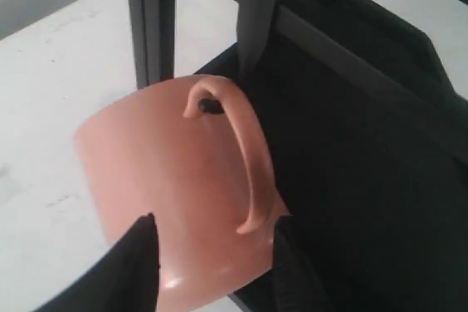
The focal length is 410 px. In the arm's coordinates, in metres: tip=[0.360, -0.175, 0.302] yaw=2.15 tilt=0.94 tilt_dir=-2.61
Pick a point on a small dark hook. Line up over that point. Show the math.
Small dark hook: pixel (212, 106)
Going straight down, the gripper lands at: (206, 286)
Offset right in the picture ≈ 0.000 m
Offset up in the picture ≈ 0.060 m
Picture right, in the arm's axes = (cos(yaw), sin(yaw)) = (cos(2.15), sin(2.15)) = (-0.547, 0.837)
Picture up, in the arm's axes = (-sin(yaw), cos(yaw)) = (-0.837, -0.547)
Move = offset right * picture right + offset up * picture up = 0.000 * (-0.547, 0.837) + 0.060 * (-0.837, -0.547) = (-0.050, -0.033) m
Target = tip + move = (0.360, -0.175) + (-0.050, -0.033) = (0.310, -0.208) m
Distance to move = sqrt((-0.050)^2 + (-0.033)^2) = 0.060 m
Lined up before the move (within 0.02 m)? 0.060 >= 0.02, so no
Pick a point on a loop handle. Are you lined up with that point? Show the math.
Loop handle: pixel (251, 155)
Going straight down, the gripper lands at: (206, 286)
Offset right in the picture ≈ 0.013 m
Offset up in the picture ≈ 0.035 m
Picture right, in the arm's axes = (cos(yaw), sin(yaw)) = (cos(2.15), sin(2.15)) = (-0.547, 0.837)
Picture up, in the arm's axes = (-sin(yaw), cos(yaw)) = (-0.837, -0.547)
Move = offset right * picture right + offset up * picture up = 0.013 * (-0.547, 0.837) + 0.035 * (-0.837, -0.547) = (-0.036, -0.008) m
Target = tip + move = (0.360, -0.175) + (-0.036, -0.008) = (0.324, -0.183) m
Distance to move = sqrt((-0.036)^2 + (-0.008)^2) = 0.037 m
Lined up (within 0.02 m)? 0.037 >= 0.02, so no
